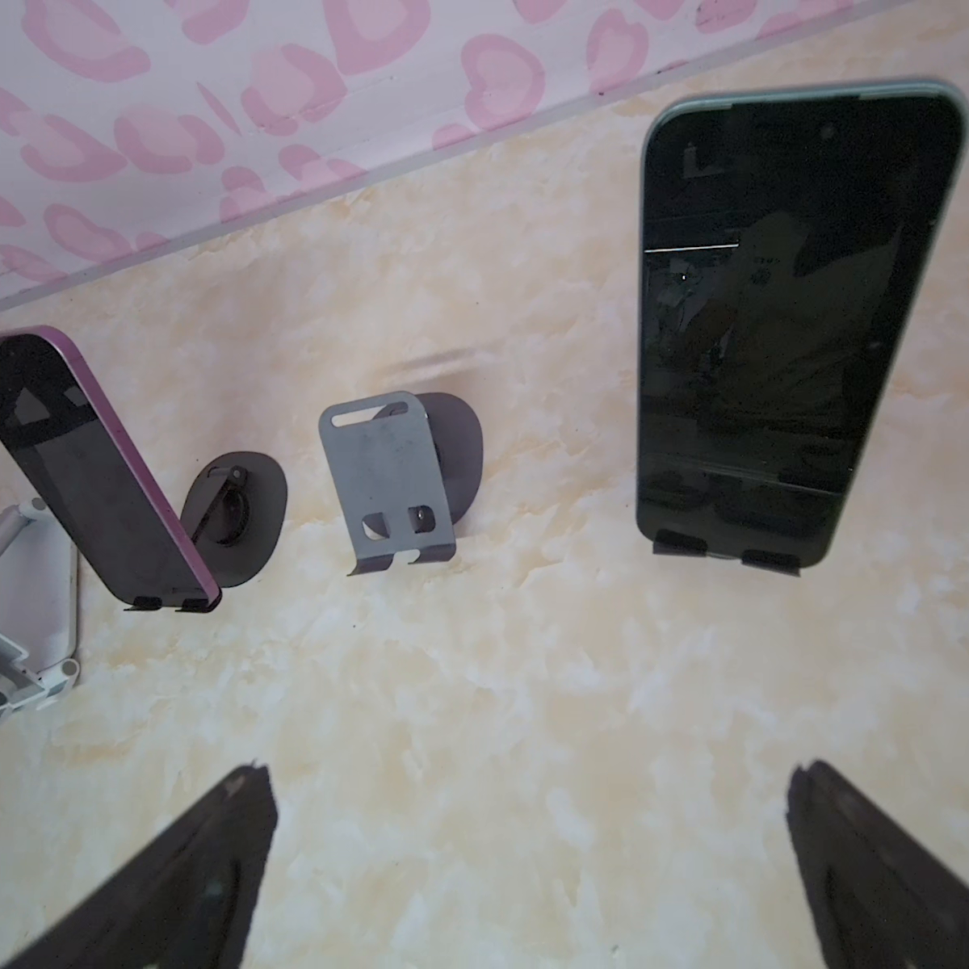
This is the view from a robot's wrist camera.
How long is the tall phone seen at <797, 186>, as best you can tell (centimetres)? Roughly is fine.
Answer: 15
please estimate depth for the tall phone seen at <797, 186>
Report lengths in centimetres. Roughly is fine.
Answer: 13
